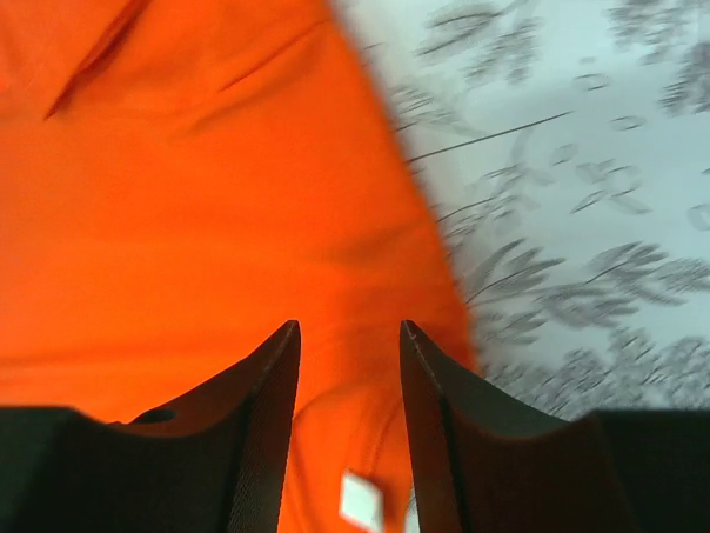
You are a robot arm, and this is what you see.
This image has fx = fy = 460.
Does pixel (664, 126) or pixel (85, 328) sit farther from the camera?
pixel (85, 328)
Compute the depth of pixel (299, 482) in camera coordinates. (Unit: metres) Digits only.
0.230
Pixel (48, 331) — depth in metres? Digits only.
0.298
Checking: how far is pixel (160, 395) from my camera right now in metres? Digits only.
0.263
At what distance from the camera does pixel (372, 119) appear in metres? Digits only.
0.163
